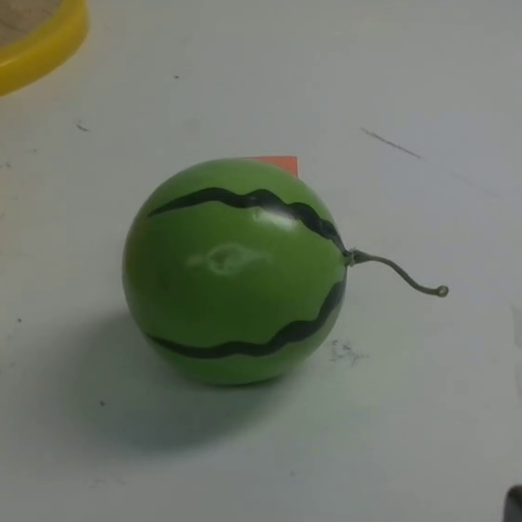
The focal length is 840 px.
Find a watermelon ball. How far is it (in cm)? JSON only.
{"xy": [233, 272], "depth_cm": 25.5}
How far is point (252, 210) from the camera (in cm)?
25.9
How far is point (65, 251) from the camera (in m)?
0.375
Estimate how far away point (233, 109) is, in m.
0.461
